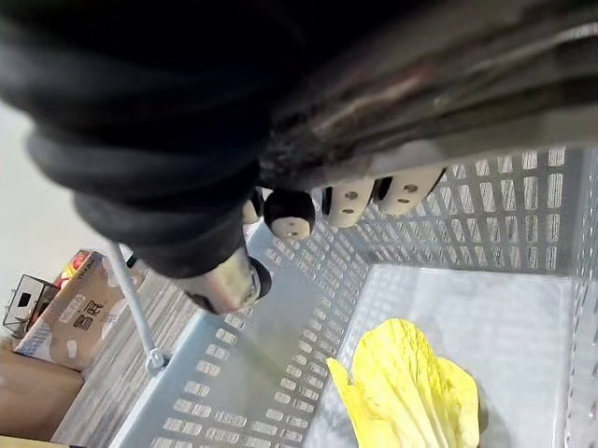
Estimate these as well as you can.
> what is distance of the handle bar at <486, 88> to the camera
Answer in centimetres.
The z-distance from the camera to the handle bar at <486, 88> is 4.6 cm.
> The handle bar at <486, 88> to pixel <310, 366>, how far in centimetres?
The actual distance between the handle bar at <486, 88> and pixel <310, 366> is close to 28.5 cm.
> Tell me how far it is between pixel <432, 224> and pixel <89, 296>. Answer in centimetres.
The vector from pixel <432, 224> to pixel <89, 296> has a length of 145.1 cm.
> Find which of pixel <556, 160> and pixel <476, 260> lies farther from the camera.
Of pixel <556, 160> and pixel <476, 260>, the one sitting further away is pixel <476, 260>.
> Which is further into the scene, pixel <466, 248> or pixel <237, 95>?
Checking pixel <466, 248> against pixel <237, 95>, the farther from the camera turns out to be pixel <466, 248>.
> For this image, determine the depth of pixel <432, 224>. Answer in centimetres.
From where the picture was taken, pixel <432, 224> is about 27.7 cm away.
> Can you tell me whether pixel <310, 366> or pixel <89, 296> is closer to the camera?
Checking pixel <310, 366> against pixel <89, 296>, the one with less depth is pixel <310, 366>.
